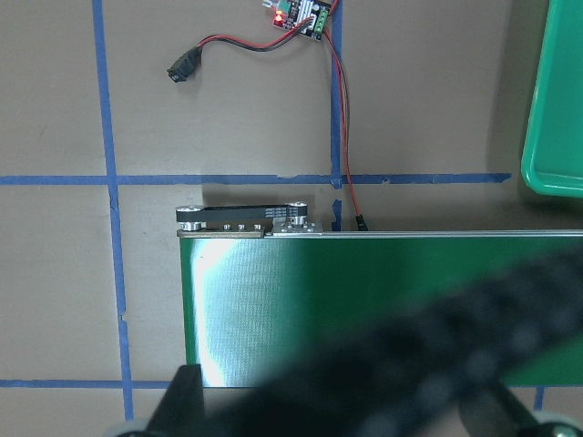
Question: Measure the gap from the fingertips to the green tray at (553, 147). (Unit: mm) Answer in JSON.
Answer: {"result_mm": 403}

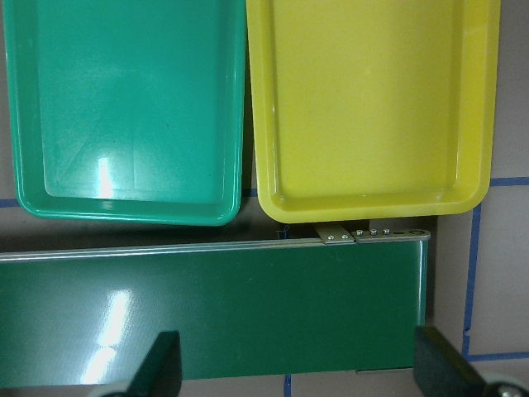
Question: Measure the gap from the fingertips to the green tray at (127, 87). (Unit: mm) Answer in JSON.
Answer: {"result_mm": 367}

